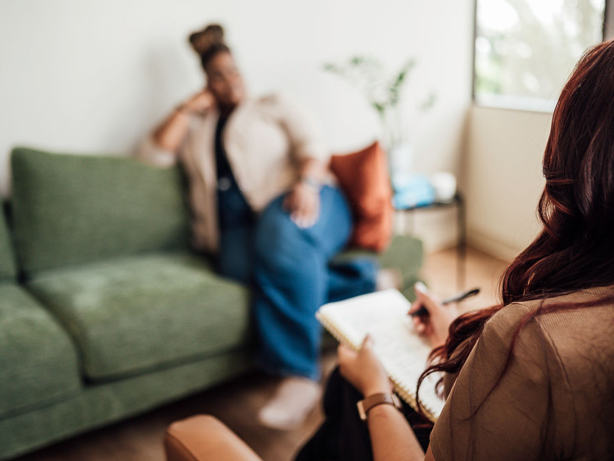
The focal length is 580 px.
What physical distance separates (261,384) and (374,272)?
570mm

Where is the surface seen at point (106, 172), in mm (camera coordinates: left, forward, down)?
(751, 2188, -218)

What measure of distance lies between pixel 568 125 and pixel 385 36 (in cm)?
248

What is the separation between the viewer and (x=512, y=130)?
9.76ft

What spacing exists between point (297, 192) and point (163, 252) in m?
0.62

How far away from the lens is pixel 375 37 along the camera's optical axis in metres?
2.96

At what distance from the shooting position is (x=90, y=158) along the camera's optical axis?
2193 millimetres

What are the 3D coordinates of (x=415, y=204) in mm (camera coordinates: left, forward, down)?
(-482, 2571, -114)

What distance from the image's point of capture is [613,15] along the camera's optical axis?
2.49 metres

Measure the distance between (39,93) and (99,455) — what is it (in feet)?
4.49

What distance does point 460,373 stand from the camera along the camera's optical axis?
2.28ft

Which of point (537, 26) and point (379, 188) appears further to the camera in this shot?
point (537, 26)

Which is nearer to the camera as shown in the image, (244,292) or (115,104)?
(244,292)

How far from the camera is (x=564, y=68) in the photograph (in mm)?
2930

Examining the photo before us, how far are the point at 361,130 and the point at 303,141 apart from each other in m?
0.90

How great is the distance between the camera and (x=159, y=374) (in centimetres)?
179

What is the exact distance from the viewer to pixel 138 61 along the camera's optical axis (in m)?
2.41

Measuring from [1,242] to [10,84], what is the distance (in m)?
0.62

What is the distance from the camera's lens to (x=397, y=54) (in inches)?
119

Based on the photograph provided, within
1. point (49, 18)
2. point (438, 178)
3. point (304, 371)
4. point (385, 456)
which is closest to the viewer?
point (385, 456)

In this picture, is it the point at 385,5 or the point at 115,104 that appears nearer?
the point at 115,104

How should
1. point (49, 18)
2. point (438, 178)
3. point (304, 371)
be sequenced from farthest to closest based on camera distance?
point (438, 178)
point (49, 18)
point (304, 371)

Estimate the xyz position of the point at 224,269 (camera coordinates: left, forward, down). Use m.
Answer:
(0.29, 2.06, 0.14)
